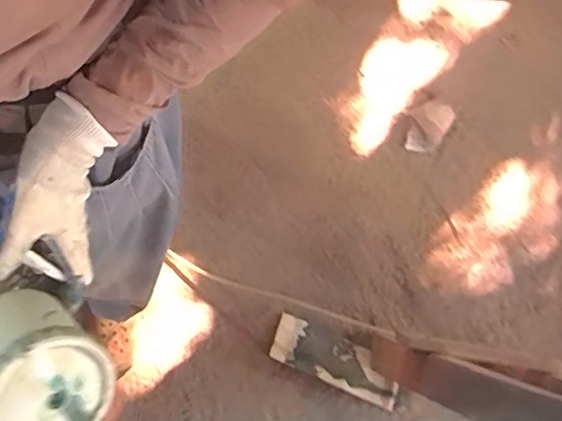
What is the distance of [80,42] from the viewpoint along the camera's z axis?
1.200 ft

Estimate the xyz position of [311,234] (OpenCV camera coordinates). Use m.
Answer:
(0.059, 0.053, 1.364)

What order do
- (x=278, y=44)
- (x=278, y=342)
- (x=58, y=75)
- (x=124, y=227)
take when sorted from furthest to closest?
(x=278, y=44) → (x=278, y=342) → (x=124, y=227) → (x=58, y=75)

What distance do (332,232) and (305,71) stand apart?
15.61 inches

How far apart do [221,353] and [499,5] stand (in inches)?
42.28

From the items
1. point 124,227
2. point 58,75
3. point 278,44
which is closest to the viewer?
point 58,75

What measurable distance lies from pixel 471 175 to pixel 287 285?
51.4 centimetres

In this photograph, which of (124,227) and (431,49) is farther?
(431,49)

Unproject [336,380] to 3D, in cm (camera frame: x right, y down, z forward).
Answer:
(10.5, 35.9, 129.0)

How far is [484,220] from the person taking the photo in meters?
1.457

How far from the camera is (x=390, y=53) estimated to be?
1490 millimetres

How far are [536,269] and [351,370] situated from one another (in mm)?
488

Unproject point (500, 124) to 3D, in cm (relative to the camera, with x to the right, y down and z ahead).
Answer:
(50.0, -20.8, 149.7)

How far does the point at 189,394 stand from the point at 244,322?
0.194 metres

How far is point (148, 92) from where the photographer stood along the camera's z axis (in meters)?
0.385

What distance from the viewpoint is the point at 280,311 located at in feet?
4.288

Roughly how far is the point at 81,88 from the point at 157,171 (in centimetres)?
21.4

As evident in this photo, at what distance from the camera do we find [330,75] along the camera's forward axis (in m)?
1.442

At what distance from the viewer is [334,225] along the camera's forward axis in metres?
1.382

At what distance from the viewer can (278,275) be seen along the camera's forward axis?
1.320m

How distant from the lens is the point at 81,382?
377 mm

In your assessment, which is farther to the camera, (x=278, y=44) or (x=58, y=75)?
(x=278, y=44)

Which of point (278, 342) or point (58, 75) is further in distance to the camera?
point (278, 342)
